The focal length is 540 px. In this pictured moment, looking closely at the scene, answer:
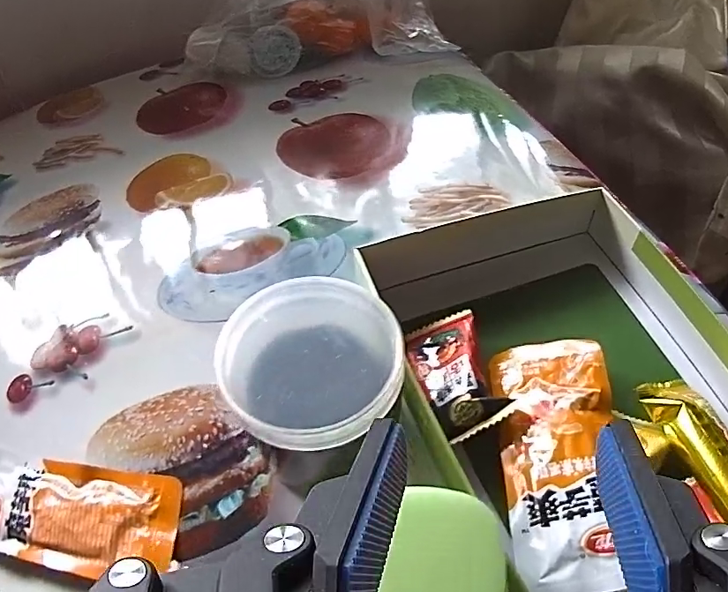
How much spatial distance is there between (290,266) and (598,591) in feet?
0.73

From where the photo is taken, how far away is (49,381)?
0.851 ft

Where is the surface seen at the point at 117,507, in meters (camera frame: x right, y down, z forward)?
(-0.113, 0.090, 0.210)

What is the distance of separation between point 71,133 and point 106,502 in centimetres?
33.8

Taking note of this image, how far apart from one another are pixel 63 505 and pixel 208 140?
0.28 m

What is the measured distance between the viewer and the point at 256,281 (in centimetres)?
29.6

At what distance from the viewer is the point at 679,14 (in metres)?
0.53

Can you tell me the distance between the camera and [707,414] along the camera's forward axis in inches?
7.44

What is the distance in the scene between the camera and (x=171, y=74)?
46.9 centimetres

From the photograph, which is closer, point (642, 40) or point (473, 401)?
point (473, 401)

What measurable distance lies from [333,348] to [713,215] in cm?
51.3

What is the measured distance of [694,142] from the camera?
516 millimetres

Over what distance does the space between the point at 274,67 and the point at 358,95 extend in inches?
3.50

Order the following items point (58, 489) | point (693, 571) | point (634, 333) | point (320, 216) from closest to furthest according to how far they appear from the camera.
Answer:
point (693, 571) < point (58, 489) < point (634, 333) < point (320, 216)

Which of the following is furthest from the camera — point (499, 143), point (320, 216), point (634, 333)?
point (499, 143)

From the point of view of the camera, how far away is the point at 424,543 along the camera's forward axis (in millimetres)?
144

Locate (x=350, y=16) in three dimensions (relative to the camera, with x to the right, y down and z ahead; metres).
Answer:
(-0.022, -0.237, 0.423)

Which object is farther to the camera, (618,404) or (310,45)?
(310,45)

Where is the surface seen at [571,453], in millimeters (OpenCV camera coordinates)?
(80, 63, 197)

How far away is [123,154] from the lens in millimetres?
387

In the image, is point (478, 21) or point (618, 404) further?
point (478, 21)

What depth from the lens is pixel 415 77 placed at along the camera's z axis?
1.436ft

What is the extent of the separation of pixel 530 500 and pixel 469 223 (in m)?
0.14
